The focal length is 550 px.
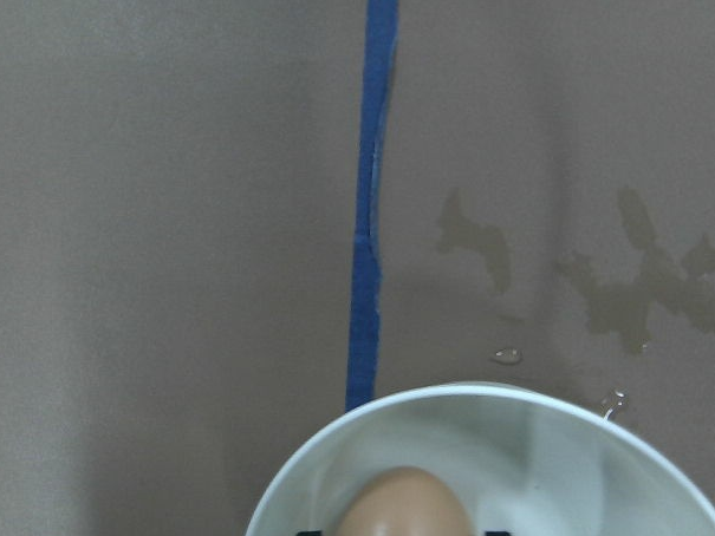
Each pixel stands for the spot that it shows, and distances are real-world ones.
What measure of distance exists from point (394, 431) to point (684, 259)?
9.5 cm

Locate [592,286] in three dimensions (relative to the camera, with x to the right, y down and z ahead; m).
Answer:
(0.067, 0.005, 0.156)

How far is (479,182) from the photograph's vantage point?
0.533 feet

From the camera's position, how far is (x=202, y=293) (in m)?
0.187

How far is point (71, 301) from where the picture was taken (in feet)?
0.658

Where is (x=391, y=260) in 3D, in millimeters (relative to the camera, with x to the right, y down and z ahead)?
(11, -2, 170)

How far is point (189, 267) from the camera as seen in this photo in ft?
0.616

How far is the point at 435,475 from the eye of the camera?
0.166 m

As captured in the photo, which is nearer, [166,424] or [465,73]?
[465,73]

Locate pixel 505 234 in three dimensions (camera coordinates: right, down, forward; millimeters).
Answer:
(44, -10, 162)

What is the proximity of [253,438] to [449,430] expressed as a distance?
6.7 cm

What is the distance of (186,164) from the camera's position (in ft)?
0.609

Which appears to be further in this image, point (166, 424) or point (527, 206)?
point (166, 424)

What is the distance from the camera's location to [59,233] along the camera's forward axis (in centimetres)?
20.0

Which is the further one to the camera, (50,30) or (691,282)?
(50,30)

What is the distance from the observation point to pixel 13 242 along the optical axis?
8.08 inches

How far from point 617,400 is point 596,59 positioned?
3.81 inches

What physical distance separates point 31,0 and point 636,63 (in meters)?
0.203

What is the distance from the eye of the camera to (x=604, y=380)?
15.7cm

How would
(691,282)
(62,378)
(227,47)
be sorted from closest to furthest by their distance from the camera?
(691,282), (227,47), (62,378)

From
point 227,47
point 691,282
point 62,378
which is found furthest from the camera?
point 62,378

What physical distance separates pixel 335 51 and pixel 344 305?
0.260 ft

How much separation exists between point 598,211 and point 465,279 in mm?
42
